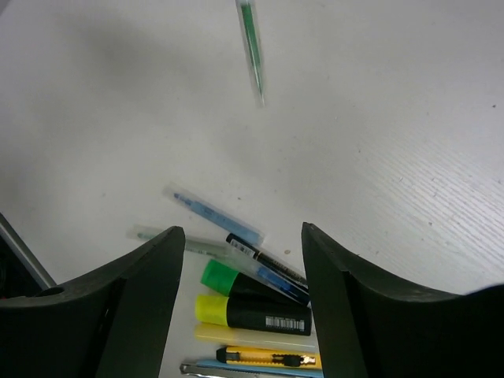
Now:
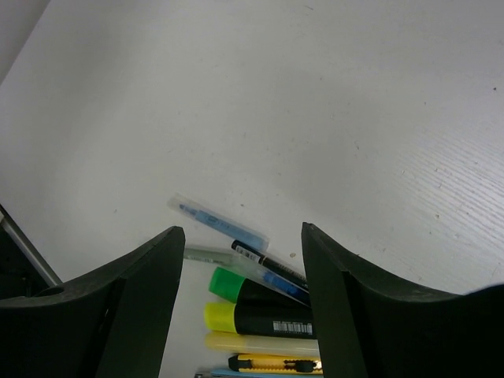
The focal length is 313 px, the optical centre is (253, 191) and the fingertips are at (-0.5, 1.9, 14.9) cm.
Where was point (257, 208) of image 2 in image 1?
[255, 203]
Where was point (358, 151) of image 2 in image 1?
[359, 155]
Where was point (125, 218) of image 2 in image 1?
[116, 203]
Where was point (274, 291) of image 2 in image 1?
[267, 287]
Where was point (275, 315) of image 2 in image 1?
[268, 310]
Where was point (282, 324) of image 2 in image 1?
[274, 319]
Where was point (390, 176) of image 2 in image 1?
[389, 181]
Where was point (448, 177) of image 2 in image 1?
[443, 187]
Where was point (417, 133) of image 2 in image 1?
[418, 142]
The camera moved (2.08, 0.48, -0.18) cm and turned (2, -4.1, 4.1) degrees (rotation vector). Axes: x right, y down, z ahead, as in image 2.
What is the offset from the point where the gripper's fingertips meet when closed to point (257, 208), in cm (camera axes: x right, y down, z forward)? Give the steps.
In image 1: (255, 203)
Lens distortion: small
With the camera's turn undone = (255, 203) rotated by (-2, 4.1, -4.1) degrees = (279, 213)
Disparity in x = 279 - 257 = 22 px
Pixels from centre = 279 - 253 = 26 px
Depth = (focal length * move right - pixels from centre * move ahead) / disparity = (313 * 2.08 - 26 * (-0.18)) / 22 = (651.04 - (-4.68)) / 22 = 655.72 / 22 = 29.8 cm
Right of the camera = (x - centre x) * depth / focal length = (257 - 253) * 29.8 / 313 = 0.4 cm
Down from the camera = (y - centre y) * depth / focal length = (208 - 191) * 29.8 / 313 = 1.6 cm
From the fingertips = (right, down, depth) - fingertips = (0.4, 1.6, 29.8) - (-0.5, 1.9, 14.9) = (0.9, -0.3, 14.9) cm
Between the fingers? no
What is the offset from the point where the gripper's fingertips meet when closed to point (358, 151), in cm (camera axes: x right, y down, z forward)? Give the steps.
In image 1: (359, 155)
Lens distortion: small
With the camera's turn undone = (359, 155) rotated by (-2, 4.1, -4.1) degrees = (382, 157)
Disparity in x = 382 - 358 = 24 px
Pixels from centre = 382 - 253 = 129 px
Depth = (focal length * move right - pixels from centre * move ahead) / disparity = (313 * 2.08 - 129 * (-0.18)) / 24 = (651.04 - (-23.22)) / 24 = 674.26 / 24 = 28.1 cm
Right of the camera = (x - centre x) * depth / focal length = (358 - 253) * 28.1 / 313 = 9.4 cm
Down from the camera = (y - centre y) * depth / focal length = (151 - 191) * 28.1 / 313 = -3.6 cm
From the fingertips = (right, down, depth) - fingertips = (9.4, -3.6, 28.1) - (-0.5, 1.9, 14.9) = (9.9, -5.5, 13.2) cm
Between the fingers? no
